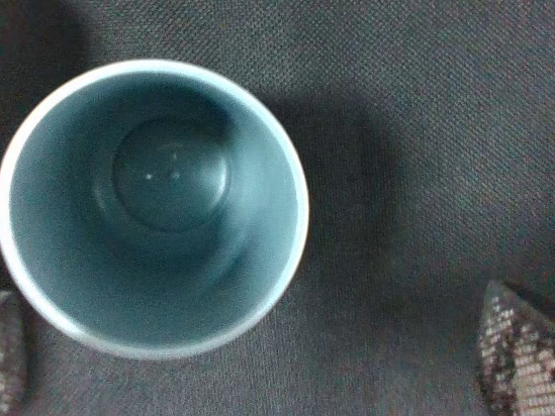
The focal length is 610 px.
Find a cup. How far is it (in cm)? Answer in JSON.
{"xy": [152, 191], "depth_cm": 24.6}
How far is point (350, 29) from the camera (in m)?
0.249
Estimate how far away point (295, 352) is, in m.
0.261
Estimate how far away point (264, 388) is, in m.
0.262
